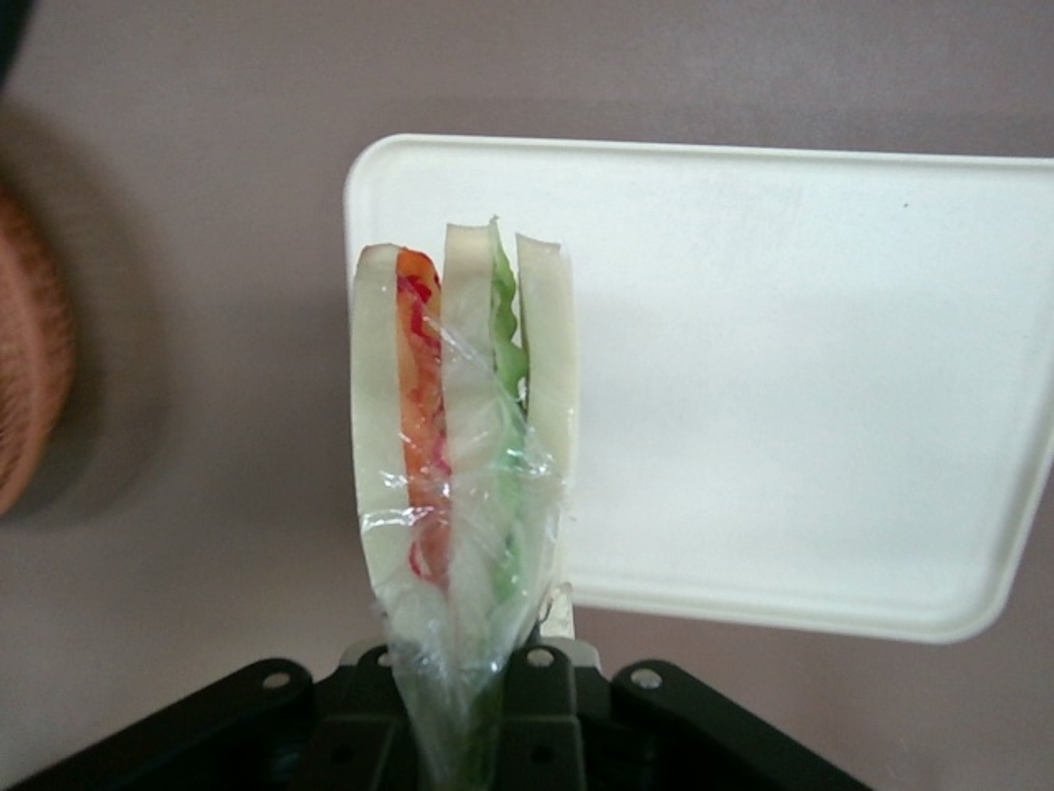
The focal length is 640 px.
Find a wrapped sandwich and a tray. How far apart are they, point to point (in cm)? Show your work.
Wrapped sandwich: pixel (461, 478), depth ≈ 12.8 cm
Tray: pixel (791, 379), depth ≈ 34.6 cm
Offset across the image ≈ 15.7 cm
Depth offset = 34.6 − 12.8 = 21.8 cm
Total distance = √(offset across the image² + depth offset²) = √(15.7² + 21.8²) = 26.9 cm
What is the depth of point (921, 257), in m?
0.318
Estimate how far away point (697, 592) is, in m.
0.391
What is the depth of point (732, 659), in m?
0.404
